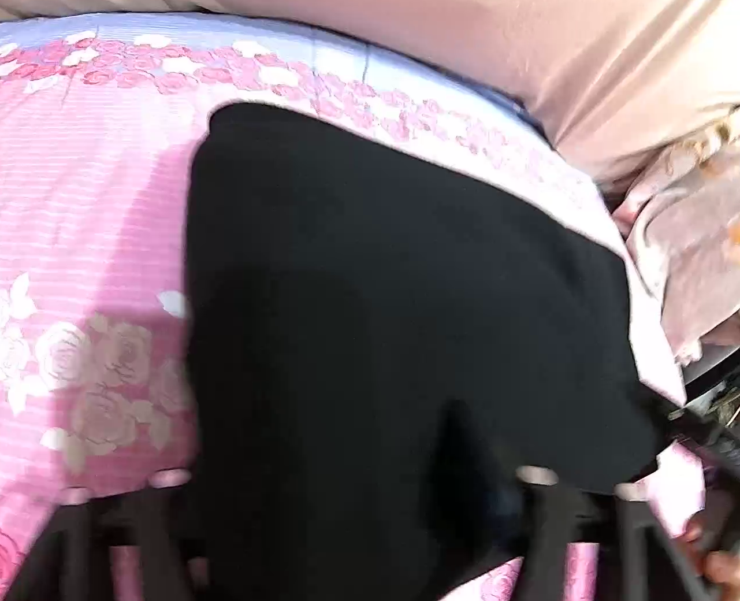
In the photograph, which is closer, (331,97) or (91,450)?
(91,450)

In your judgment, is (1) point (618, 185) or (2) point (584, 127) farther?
(1) point (618, 185)

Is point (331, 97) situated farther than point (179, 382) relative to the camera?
Yes

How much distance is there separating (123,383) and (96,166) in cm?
12.8

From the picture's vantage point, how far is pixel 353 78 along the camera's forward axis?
330 millimetres

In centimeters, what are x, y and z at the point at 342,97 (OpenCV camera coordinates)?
(-2.3, -19.1, 29.5)

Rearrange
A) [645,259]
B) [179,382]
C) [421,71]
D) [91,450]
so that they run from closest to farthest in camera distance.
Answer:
[91,450] < [179,382] < [421,71] < [645,259]

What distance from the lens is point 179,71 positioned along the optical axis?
21.9cm

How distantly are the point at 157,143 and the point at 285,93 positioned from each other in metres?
0.131

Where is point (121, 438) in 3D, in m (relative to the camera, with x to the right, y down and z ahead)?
(-0.088, 0.049, 0.096)

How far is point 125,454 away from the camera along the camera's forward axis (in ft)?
0.310

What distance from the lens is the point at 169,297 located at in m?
0.133

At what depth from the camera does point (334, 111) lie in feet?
0.894

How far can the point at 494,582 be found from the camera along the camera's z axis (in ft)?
0.418

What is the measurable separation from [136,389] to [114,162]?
13.2cm

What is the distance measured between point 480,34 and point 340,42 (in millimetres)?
172

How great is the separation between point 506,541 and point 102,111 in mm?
300

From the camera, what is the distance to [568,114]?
0.433 meters

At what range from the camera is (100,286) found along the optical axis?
0.118 m

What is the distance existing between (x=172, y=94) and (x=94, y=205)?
0.125 meters

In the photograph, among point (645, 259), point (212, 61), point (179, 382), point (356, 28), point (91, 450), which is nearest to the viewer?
point (91, 450)

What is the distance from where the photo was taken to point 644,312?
17.19 inches

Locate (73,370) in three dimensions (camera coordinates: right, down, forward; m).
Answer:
(-0.111, 0.025, 0.098)
